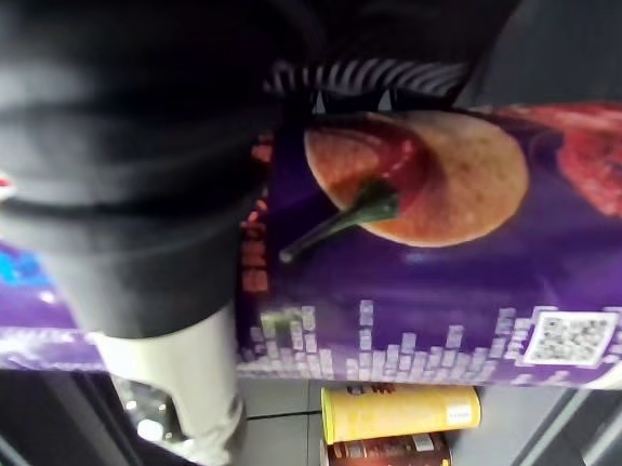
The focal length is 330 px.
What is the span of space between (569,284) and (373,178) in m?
0.046

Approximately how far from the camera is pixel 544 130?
0.081 m

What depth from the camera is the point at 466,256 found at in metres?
0.071

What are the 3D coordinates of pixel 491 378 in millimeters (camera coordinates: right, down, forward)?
(45, 36, 82)

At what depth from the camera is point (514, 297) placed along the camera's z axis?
71 millimetres

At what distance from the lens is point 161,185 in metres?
0.047

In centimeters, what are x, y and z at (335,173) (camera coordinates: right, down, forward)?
(0.5, -1.3, 7.5)

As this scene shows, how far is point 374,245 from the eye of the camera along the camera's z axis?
0.235 feet

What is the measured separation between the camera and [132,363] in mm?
60

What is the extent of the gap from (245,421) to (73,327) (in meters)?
0.050

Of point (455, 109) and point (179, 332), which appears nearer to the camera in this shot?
point (179, 332)

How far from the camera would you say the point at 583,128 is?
8.1 cm

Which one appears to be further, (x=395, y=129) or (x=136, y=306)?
(x=395, y=129)

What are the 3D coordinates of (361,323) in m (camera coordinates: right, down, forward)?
(0.011, 0.021, 0.074)

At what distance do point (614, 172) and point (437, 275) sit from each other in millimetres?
45

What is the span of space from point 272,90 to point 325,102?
28mm

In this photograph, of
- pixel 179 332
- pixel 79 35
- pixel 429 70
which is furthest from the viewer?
pixel 429 70

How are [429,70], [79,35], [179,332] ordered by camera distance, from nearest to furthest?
[79,35] < [179,332] < [429,70]

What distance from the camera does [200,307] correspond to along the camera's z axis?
60 millimetres

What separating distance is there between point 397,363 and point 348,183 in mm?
45

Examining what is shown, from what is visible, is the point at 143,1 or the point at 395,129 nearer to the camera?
the point at 143,1

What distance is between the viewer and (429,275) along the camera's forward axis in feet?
0.233
